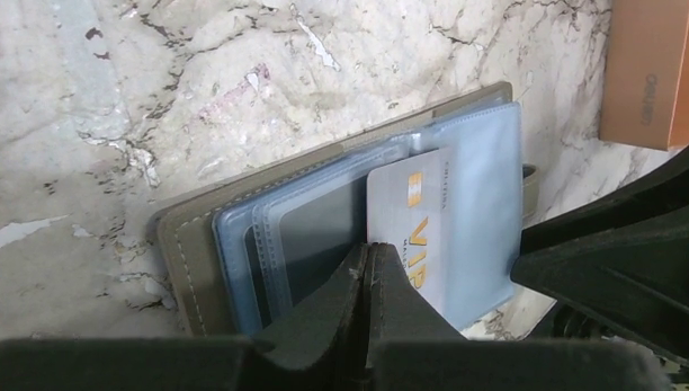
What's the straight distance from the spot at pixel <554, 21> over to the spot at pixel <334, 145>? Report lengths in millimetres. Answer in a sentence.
I'd say 149 millimeters.
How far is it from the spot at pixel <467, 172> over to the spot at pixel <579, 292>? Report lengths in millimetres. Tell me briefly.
Straight line: 78 millimeters.
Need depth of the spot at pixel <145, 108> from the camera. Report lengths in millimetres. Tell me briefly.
Close to 109 millimeters.
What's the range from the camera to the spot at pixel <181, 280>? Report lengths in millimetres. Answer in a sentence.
It's about 120 millimeters away.
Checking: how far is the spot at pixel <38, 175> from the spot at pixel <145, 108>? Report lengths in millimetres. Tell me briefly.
Roughly 24 millimeters.
